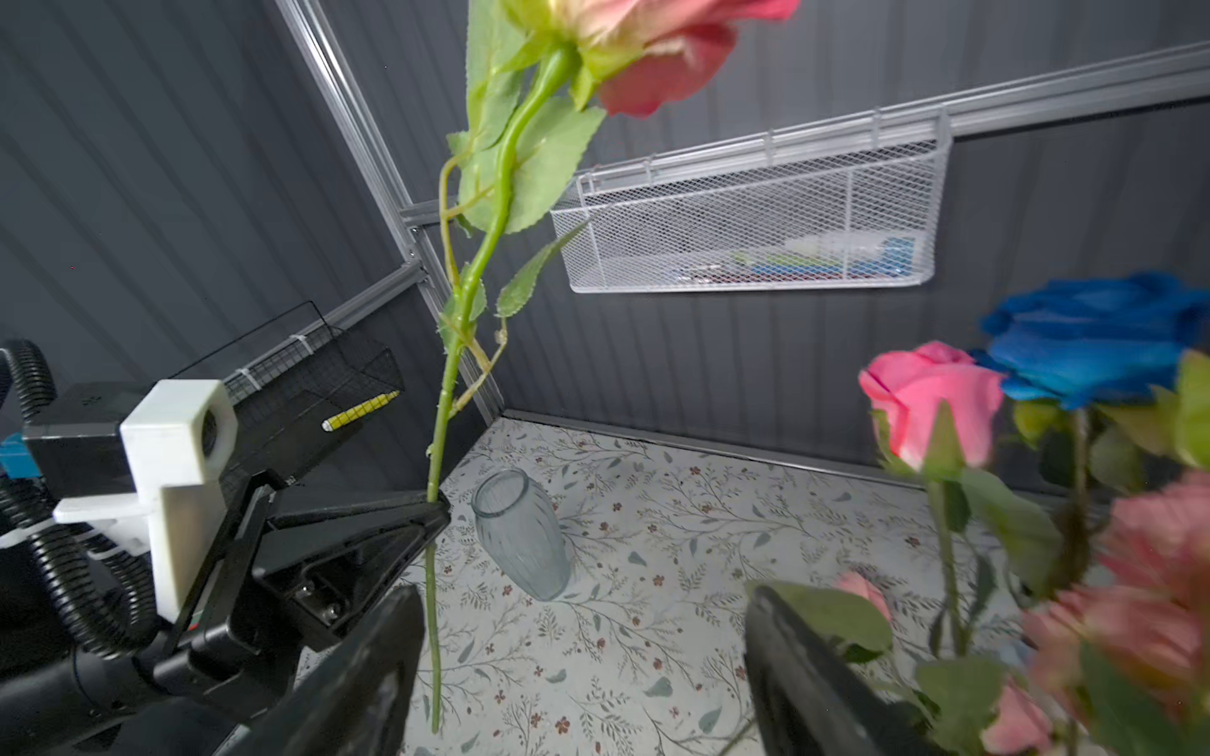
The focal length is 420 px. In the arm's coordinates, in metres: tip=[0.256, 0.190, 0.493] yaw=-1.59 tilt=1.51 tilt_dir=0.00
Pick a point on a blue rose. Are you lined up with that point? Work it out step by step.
Blue rose: at (1073, 350)
Spot straight below the gripper: below the picture
Error right in the picture ≈ 0.191 m
Error up in the picture ≈ 0.089 m
Picture right, in the arm's axes = (cos(yaw), sin(yaw)) = (cos(-1.59), sin(-1.59)) = (-0.019, -1.000)
Picture up, in the arm's axes = (-sin(yaw), cos(yaw)) = (1.000, -0.019)
Move = error right × picture right + error up × picture up = 0.191 × (-0.019, -1.000) + 0.089 × (1.000, -0.019) = (0.085, -0.193) m
New position = tip + move = (0.256, 0.190) + (0.085, -0.193) = (0.341, -0.003) m
Distance to move = √(0.085² + (-0.193)²) = 0.211 m
Lined up (within 0.02 m)? 0.211 ≥ 0.02, so no
